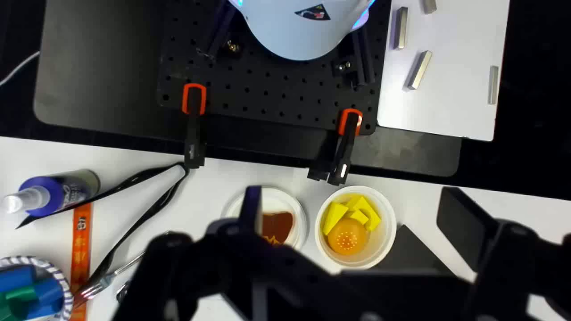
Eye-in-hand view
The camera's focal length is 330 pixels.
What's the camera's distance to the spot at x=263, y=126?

Somewhere near 0.53 meters.

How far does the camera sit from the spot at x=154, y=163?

About 0.53 meters from the camera.

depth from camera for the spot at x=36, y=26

Close to 0.53 meters.

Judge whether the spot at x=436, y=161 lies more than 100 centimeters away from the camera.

no

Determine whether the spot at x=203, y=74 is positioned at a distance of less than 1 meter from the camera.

yes

